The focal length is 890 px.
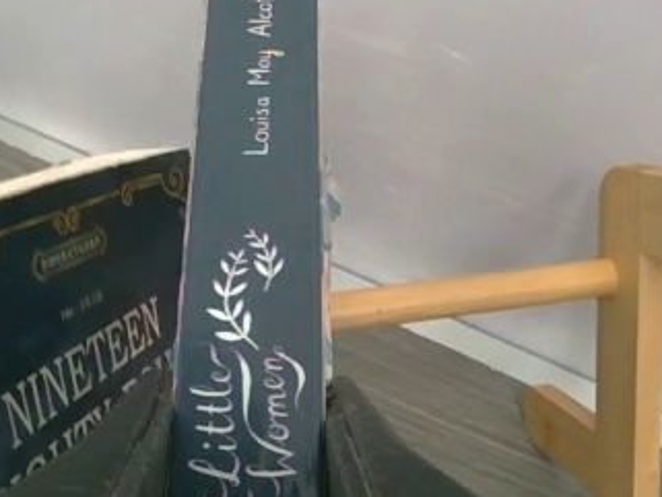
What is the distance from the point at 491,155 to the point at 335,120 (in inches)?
2.94

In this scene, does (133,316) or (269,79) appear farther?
(133,316)

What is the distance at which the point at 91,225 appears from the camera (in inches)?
9.66

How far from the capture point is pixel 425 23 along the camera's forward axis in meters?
0.360

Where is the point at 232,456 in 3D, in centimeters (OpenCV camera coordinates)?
(-1.4, 2.9, 12.2)

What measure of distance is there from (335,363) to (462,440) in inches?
2.88

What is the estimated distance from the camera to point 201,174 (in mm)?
145

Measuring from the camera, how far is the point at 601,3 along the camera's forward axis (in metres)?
0.323

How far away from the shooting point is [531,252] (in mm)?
427

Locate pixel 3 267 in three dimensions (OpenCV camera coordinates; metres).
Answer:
(-0.077, 0.004, 0.203)

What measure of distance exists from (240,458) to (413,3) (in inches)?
10.52

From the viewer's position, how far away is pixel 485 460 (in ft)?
1.429

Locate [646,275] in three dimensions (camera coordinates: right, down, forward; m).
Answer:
(0.114, 0.010, 0.333)

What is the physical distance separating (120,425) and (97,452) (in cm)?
1.1

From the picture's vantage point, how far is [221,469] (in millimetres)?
121

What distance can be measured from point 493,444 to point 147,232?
0.781 ft

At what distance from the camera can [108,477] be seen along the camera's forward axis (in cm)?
9.5

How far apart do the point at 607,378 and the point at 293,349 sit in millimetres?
258

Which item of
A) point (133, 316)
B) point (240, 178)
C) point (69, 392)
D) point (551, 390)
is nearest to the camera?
point (240, 178)

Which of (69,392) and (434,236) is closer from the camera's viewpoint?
(69,392)

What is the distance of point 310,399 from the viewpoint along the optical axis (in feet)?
0.416

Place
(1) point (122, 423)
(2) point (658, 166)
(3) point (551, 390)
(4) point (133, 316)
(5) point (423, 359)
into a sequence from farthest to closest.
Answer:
(5) point (423, 359), (3) point (551, 390), (2) point (658, 166), (4) point (133, 316), (1) point (122, 423)
